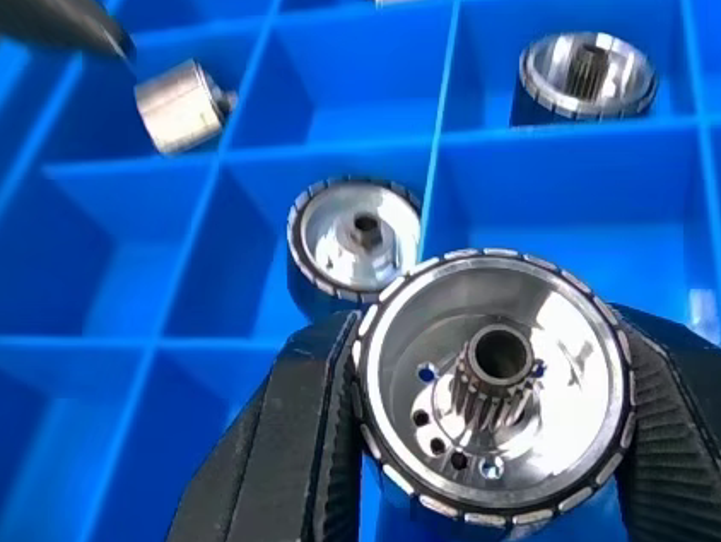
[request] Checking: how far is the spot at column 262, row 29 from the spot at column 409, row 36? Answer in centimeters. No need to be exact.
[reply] 4 centimeters
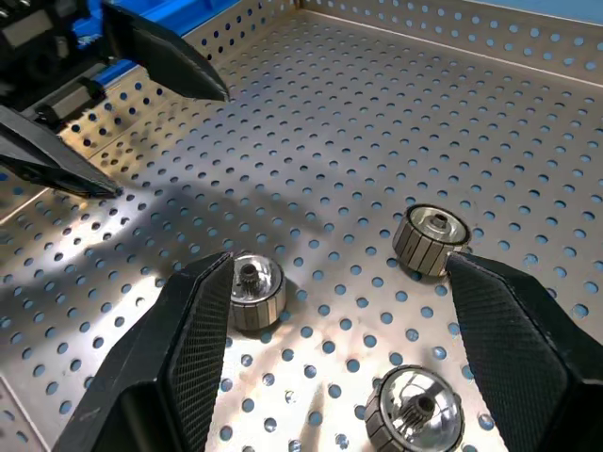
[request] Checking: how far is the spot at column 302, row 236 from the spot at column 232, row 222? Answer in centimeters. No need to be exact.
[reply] 5 centimeters
